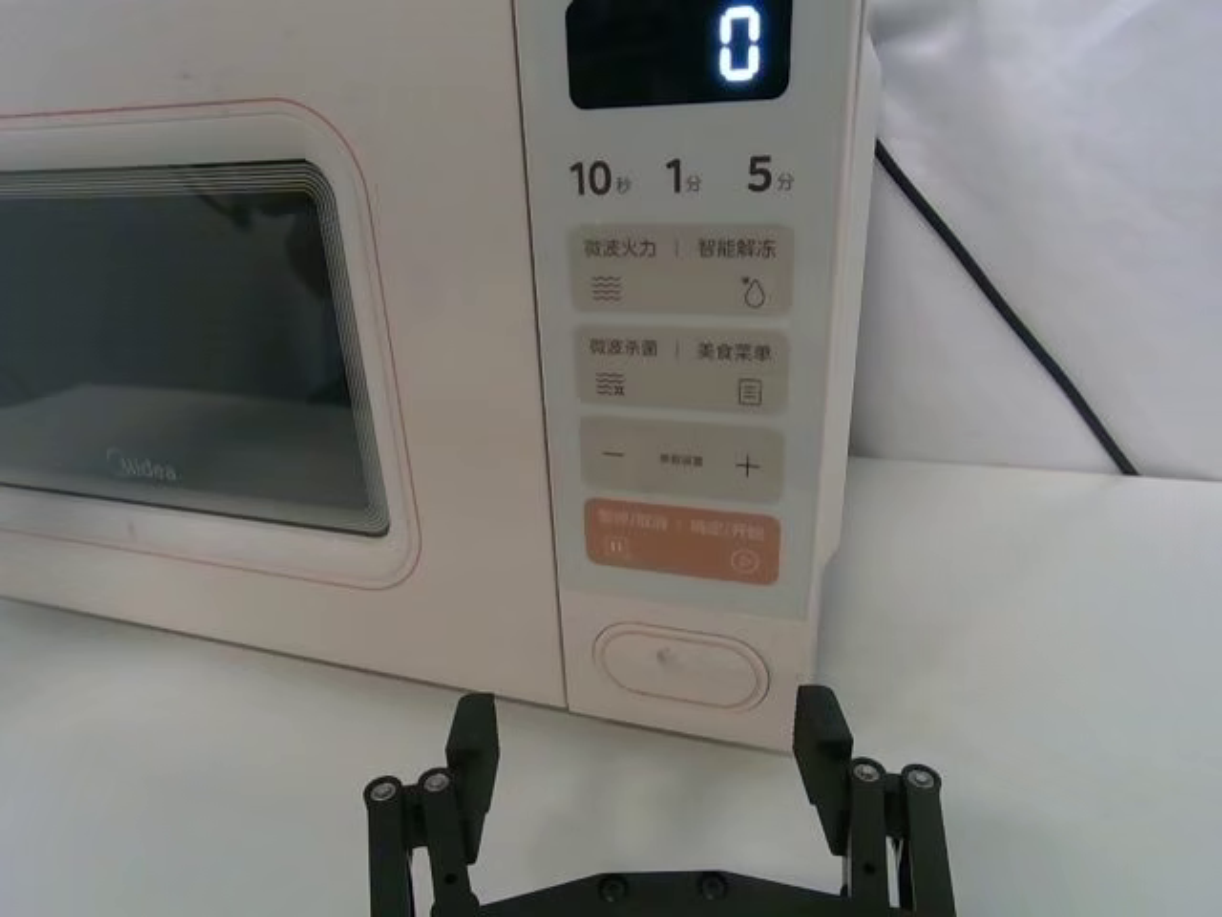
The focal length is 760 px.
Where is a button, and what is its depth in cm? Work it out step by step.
Pixel: (682, 669)
Opposite edges: (594, 651), (767, 680)
Apparent size = √((767 - 594)² + (680 - 651)²) = 175 px
Real size ≈ 5.8 cm
Depth = focal length × real size / apparent size = 760 × 5.8 / 175 = 25.2 cm
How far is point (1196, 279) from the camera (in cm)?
41.0
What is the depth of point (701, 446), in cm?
21.3
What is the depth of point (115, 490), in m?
0.311
